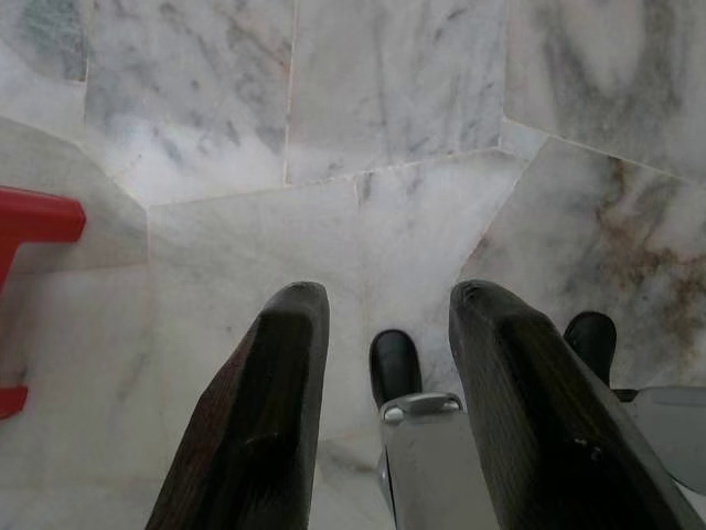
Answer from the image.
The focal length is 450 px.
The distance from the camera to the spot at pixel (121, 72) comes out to 69 centimetres.
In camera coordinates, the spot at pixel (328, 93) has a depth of 67 centimetres.
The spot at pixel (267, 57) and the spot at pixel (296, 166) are 17 centimetres apart.
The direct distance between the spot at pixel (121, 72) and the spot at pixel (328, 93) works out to 32 centimetres.
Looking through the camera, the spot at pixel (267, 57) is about 68 centimetres away.
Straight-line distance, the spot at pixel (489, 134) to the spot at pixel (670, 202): 29 centimetres.
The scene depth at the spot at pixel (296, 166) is 67 centimetres.
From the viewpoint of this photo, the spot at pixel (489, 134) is 67 centimetres away.
